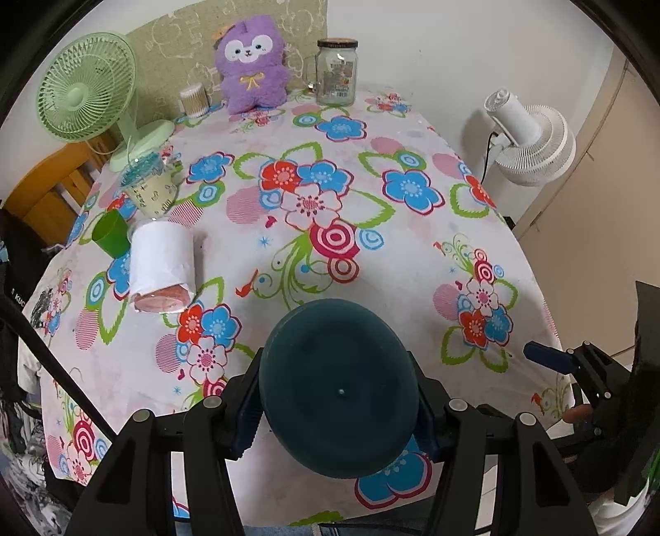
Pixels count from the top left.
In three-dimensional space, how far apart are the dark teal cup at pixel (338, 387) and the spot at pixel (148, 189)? About 31.3 centimetres apart.
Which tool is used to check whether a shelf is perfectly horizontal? A spirit level
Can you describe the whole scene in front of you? I'm looking down at a table covered with a bright flowered cloth, with a round dark teal object between my black jaws. Towards the back there are a green fan, a purple plush toy, a glass jar, a small green cup, a patterned cup and a white roll. A white fan stands beyond the table on the right, and a wooden chair is on the left.
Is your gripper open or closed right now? It is open, with its two black jaws spread apart on either side of a round dark teal object.
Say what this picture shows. It shows a black gripper around a round dark teal object above a flowered tablecloth, with fans, a purple plush toy and other household items around it.
